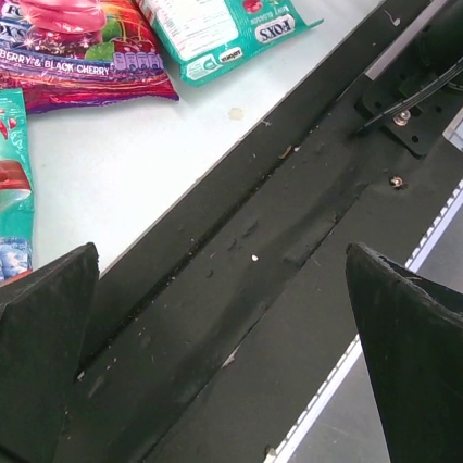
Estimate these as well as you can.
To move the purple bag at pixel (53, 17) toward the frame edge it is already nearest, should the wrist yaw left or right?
Right.
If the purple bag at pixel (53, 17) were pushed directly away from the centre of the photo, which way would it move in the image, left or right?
Left.
